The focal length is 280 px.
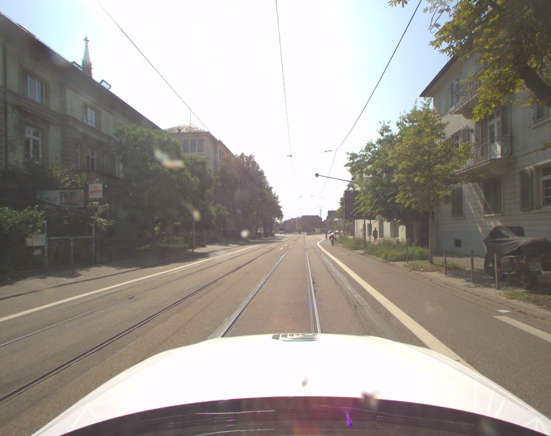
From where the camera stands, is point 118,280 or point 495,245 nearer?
point 495,245

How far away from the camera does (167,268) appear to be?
43.6 feet

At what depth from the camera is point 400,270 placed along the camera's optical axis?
1037cm

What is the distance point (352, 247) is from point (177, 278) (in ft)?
56.5

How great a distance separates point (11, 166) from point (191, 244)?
45.2ft

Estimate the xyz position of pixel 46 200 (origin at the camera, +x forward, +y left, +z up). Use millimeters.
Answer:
(15033, 11767, 869)

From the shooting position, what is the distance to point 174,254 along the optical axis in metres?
21.3

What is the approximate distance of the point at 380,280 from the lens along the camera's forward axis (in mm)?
8367

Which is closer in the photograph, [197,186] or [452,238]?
[452,238]

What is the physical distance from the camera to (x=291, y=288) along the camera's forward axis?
7.34 metres

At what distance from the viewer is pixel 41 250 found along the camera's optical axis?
1190cm

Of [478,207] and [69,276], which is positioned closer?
[69,276]

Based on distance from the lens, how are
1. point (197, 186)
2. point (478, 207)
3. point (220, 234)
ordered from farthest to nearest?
point (220, 234) > point (197, 186) > point (478, 207)

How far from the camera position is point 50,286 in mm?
9355

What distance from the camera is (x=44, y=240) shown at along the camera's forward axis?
39.2ft

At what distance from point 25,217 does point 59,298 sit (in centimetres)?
548

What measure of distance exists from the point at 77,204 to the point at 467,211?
20.9 meters

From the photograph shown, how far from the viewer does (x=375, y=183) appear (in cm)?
2041

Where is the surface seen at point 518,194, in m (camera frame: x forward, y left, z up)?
(11.22, -10.40, 0.99)

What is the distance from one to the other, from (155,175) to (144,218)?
3045mm

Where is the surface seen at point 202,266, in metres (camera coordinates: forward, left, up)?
(13.03, 3.36, -2.27)

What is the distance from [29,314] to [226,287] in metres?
4.15

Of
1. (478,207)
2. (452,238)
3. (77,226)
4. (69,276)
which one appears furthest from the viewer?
(452,238)
